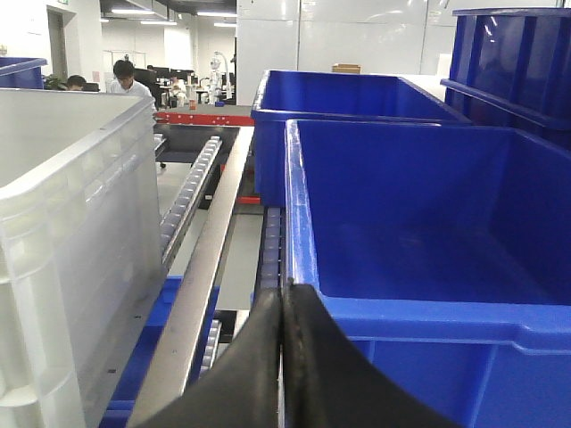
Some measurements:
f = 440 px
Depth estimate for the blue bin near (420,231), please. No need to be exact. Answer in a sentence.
The depth is 698 mm.
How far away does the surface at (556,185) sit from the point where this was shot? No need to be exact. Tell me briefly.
Looks like 555 mm.
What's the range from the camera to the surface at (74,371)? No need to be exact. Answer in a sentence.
The depth is 295 mm.
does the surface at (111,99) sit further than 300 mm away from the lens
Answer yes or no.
Yes.
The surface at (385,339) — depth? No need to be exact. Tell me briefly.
Close to 232 mm.
